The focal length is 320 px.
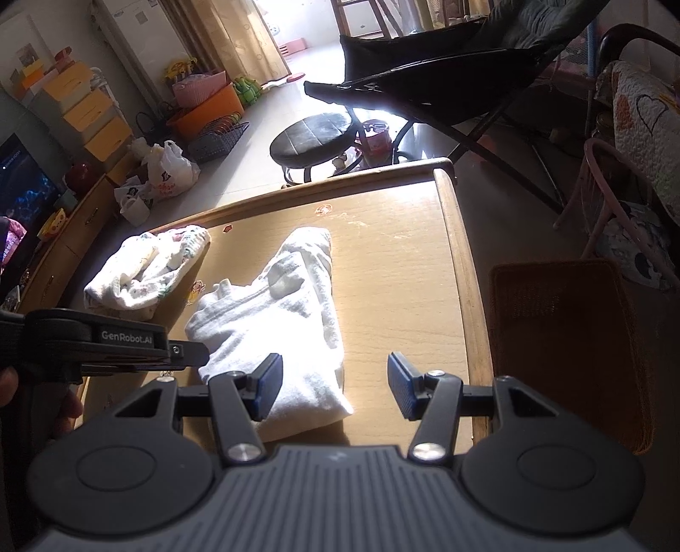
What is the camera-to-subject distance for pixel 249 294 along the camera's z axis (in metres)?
0.272

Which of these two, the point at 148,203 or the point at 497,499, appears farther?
the point at 148,203

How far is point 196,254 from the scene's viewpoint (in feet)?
1.178

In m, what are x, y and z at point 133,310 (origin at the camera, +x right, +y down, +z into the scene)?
(-0.248, 0.031, 0.328)

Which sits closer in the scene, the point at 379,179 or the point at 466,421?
the point at 466,421

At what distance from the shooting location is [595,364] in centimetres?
47.7

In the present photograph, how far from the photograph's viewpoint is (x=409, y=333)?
9.19 inches

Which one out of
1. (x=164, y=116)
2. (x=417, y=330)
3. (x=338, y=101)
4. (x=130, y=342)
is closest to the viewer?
(x=130, y=342)

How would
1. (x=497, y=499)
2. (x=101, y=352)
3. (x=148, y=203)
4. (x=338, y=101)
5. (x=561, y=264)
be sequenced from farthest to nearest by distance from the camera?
(x=148, y=203)
(x=338, y=101)
(x=561, y=264)
(x=101, y=352)
(x=497, y=499)

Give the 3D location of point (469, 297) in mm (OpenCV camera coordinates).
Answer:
(102, 10, 229)

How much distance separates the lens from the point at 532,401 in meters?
0.068

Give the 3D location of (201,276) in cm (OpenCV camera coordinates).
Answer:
(-16.2, -1.0, 35.4)

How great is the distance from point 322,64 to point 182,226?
109.34 inches

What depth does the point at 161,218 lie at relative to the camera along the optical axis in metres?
1.525

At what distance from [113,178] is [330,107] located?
1511mm

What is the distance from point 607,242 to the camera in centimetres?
48.9

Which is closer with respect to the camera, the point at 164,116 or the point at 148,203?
the point at 148,203

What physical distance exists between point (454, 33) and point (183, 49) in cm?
248.8

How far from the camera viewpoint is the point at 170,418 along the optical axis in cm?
6.4

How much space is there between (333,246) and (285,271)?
0.065 meters

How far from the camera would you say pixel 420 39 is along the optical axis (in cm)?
76.7

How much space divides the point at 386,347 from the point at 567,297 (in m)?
0.529

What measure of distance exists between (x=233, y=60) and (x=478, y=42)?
237.3 cm
